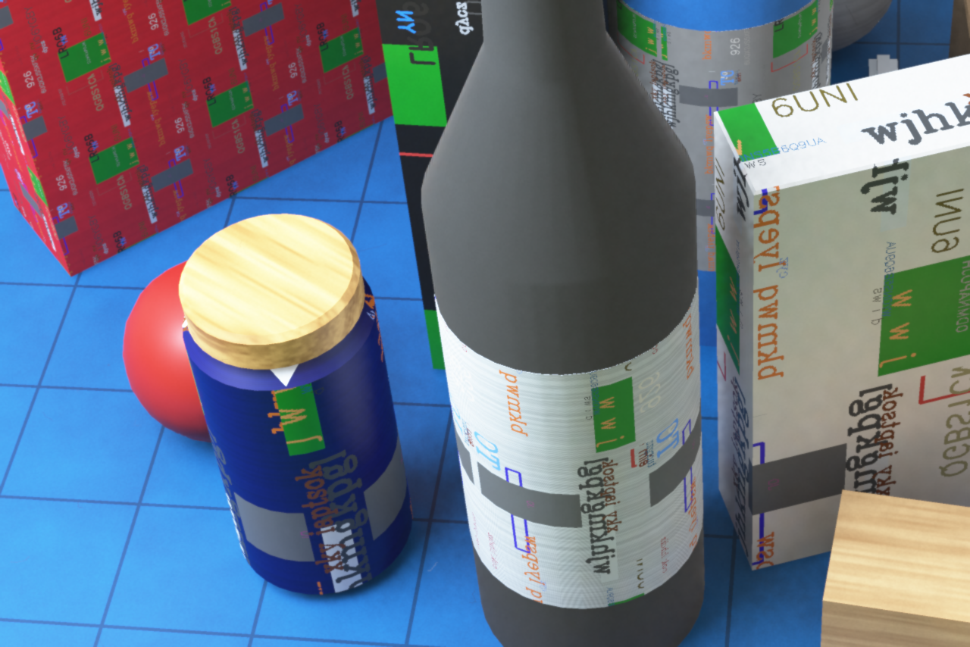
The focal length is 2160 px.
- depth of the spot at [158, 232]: 86.8 cm.
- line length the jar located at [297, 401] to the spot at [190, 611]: 11.6 cm.
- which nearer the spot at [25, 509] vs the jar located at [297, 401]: The jar located at [297, 401].
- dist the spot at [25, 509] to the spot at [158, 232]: 14.2 cm.
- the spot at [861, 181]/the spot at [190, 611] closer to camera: The spot at [861, 181].
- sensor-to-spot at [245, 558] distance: 74.4 cm.
